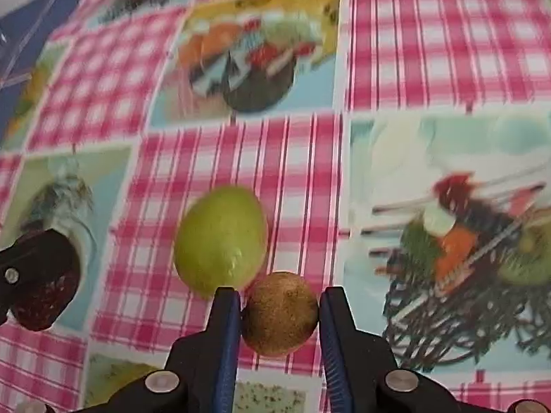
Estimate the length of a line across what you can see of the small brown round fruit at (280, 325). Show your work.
True size ≈ 2.6 cm
Opposite edges: (280, 271), (280, 356)
Apparent size = 356 - 271 = 85 px
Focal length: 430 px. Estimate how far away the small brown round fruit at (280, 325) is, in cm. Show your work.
Depth = focal length · true size / apparent size = 430 · 2.6 / 85 = 13.2 cm
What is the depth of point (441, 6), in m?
0.221
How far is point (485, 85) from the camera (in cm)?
18.7
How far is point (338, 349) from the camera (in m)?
0.086
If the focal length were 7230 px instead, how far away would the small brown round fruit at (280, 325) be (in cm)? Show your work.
Depth = focal length · true size / apparent size = 7230 · 2.6 / 85 = 221.2 cm
